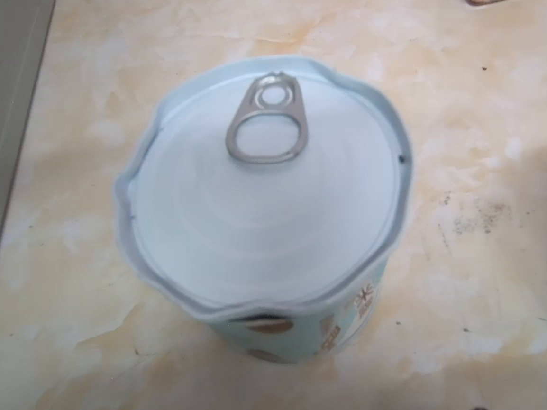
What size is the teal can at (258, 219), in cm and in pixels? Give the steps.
Actual size ≈ 7.2 cm
Opposite edges: (202, 321), (340, 74)
Apparent size = √((340 − 202)² + (321 − 74)²) = 283 px
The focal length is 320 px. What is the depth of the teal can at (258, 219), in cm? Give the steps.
Distance = focal length × actual size / apparent size = 320 × 7.2 / 283 = 8.1 cm
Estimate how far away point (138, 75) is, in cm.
19.4
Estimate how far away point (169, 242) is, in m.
0.074
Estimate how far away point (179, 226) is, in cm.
7.6
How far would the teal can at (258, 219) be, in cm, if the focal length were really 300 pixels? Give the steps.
Distance = focal length × actual size / apparent size = 300 × 7.2 / 283 = 7.6 cm
